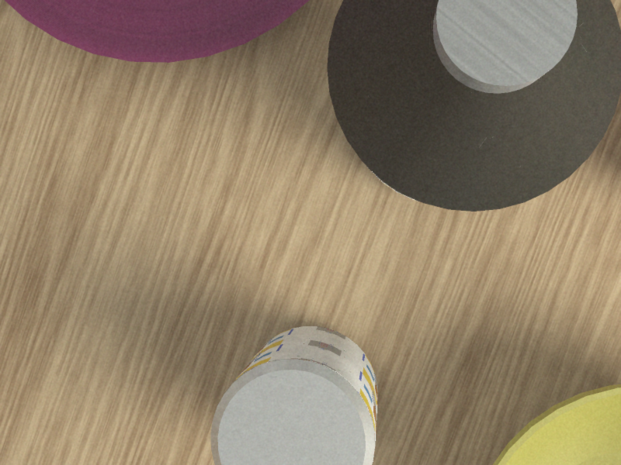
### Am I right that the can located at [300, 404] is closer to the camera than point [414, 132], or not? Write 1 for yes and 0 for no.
0

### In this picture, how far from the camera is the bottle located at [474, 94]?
Depth: 22.3 cm.

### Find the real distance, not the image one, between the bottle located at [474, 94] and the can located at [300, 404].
About 22.3 cm.

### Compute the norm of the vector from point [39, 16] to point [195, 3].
Roughly 8.5 cm.

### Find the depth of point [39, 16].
50.7 cm.

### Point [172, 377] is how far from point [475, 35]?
That's roughly 36.9 cm.

